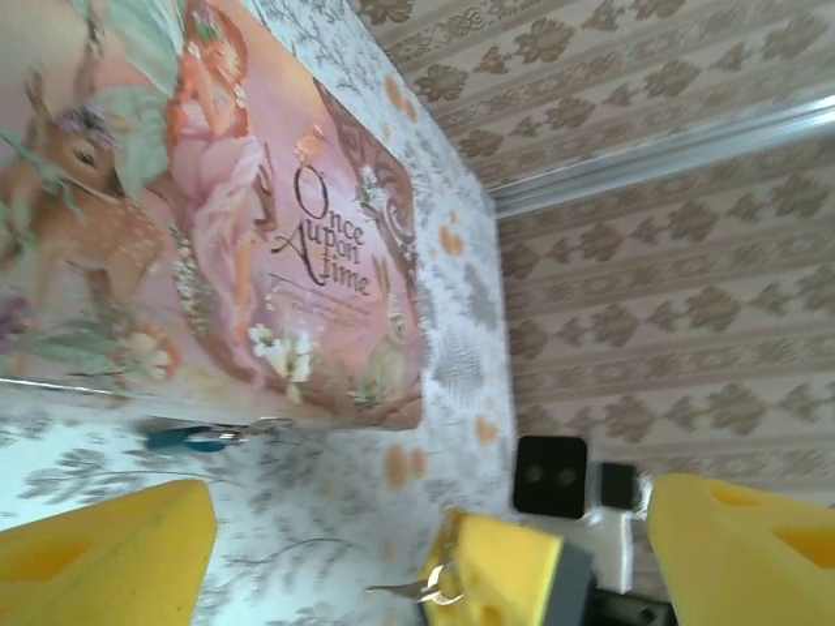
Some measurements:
Does the tiny dark bluish metal padlock at pixel <183, 438> lie on the left-hand or right-hand side of the gripper?
=> left
I need to center on the pink rectangular picture tin at pixel <261, 222>. Shift left or right?
=> left
How much space is there between your fingertips and the thin dark metal key at pixel <431, 590>?
=> 0.103 m
Depth to the tiny dark bluish metal padlock at pixel <183, 438>, please.
=> 0.213 m
How far in front of the tool tip does the pink rectangular picture tin at pixel <261, 222> sit along the gripper's pointing direction, ignoring sideways offset?
=> 0.137 m
